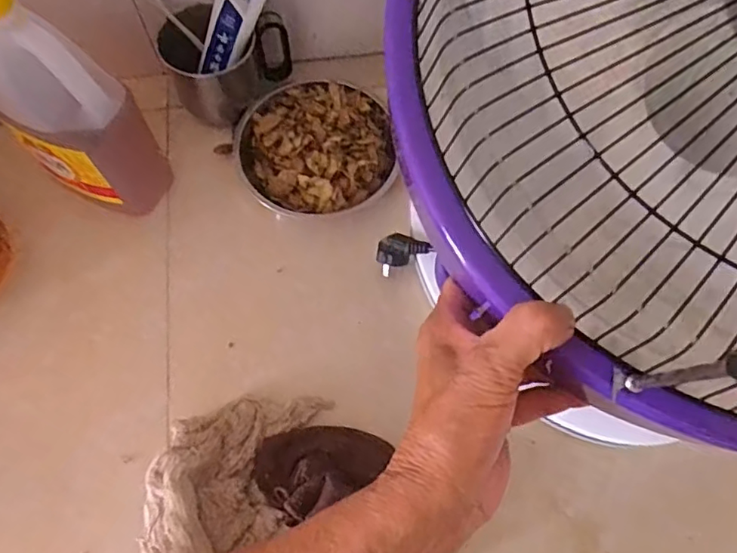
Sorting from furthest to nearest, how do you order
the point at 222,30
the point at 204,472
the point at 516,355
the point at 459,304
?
1. the point at 222,30
2. the point at 204,472
3. the point at 459,304
4. the point at 516,355

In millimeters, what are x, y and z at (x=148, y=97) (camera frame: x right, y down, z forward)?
(-271, -221, 715)

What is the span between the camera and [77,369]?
59.9 centimetres

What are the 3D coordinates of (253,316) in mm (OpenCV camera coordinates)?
(-120, 42, 606)

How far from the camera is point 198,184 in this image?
0.664 meters

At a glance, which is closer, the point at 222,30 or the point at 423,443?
the point at 423,443

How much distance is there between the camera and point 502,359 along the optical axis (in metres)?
0.253

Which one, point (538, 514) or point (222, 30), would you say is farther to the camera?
point (222, 30)

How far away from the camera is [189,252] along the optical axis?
25.13 inches

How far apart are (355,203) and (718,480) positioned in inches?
17.48

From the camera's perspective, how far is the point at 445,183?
0.288 meters

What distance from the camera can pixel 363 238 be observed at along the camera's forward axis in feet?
2.043

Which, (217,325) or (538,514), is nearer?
(538,514)

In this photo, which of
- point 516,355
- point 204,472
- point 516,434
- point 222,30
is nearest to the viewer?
point 516,355

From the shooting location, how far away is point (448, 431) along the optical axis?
25.4 cm

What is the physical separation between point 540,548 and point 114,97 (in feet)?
1.874

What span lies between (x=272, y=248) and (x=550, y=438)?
1.134 ft

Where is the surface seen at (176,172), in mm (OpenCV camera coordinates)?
(-223, -120, 674)

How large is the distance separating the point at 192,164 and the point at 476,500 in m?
0.535

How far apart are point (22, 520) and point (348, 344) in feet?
1.163

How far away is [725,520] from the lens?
53.3 centimetres

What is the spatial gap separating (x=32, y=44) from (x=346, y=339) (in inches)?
14.87

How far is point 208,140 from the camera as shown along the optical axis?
675 mm
